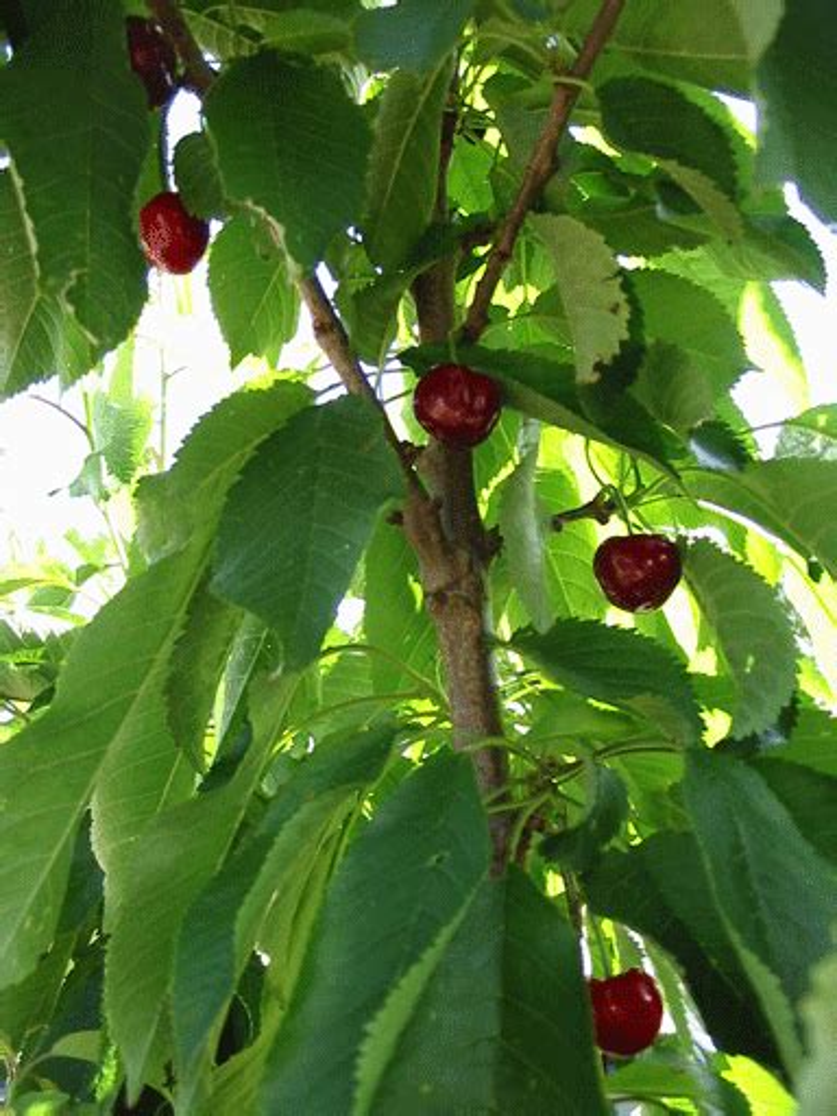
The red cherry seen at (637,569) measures 23 mm across.
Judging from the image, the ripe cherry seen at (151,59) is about 24 mm long.
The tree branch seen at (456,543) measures 19 mm across.
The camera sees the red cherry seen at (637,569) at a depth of 690 mm.
